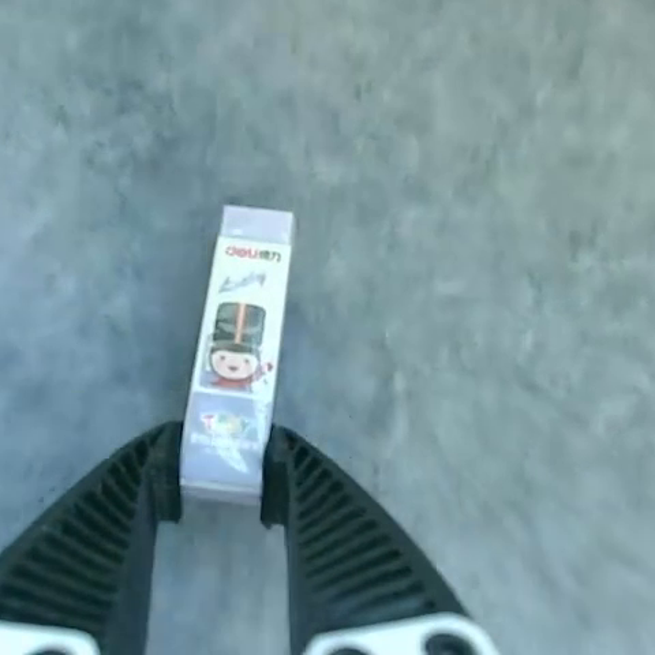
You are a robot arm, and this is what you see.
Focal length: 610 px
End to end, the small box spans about 6.4 cm.
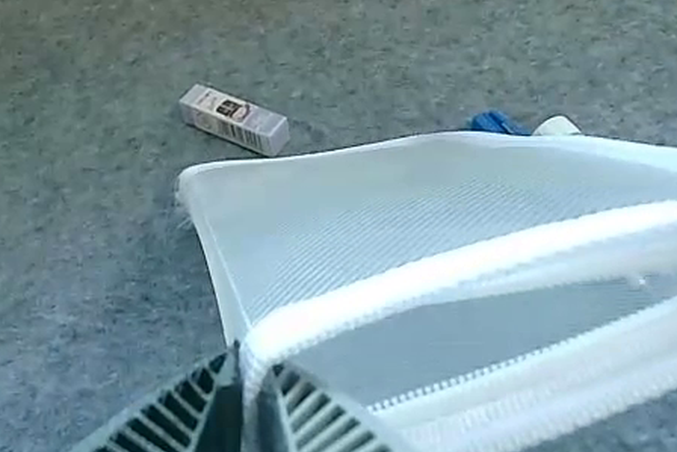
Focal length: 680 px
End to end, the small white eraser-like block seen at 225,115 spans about 6.0 cm.
